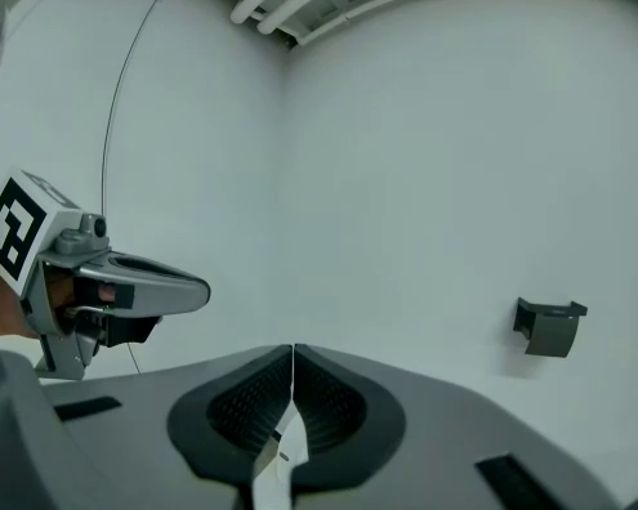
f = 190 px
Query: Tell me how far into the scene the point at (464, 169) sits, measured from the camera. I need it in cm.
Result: 54.0
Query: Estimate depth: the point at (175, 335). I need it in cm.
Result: 65.8
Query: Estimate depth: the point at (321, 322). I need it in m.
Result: 0.855
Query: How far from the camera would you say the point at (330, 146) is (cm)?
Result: 86.2
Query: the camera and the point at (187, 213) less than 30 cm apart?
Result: nope
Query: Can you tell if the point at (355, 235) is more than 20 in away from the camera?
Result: yep
